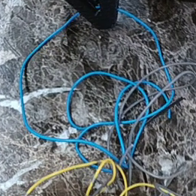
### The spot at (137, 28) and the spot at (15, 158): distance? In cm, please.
14.1 cm

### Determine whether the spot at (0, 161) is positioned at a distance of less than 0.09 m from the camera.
no

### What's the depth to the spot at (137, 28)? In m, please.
0.207 m

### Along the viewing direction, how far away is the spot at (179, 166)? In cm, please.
18.8 cm

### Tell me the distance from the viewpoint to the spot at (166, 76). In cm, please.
20.1 cm

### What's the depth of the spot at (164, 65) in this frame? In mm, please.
201 mm

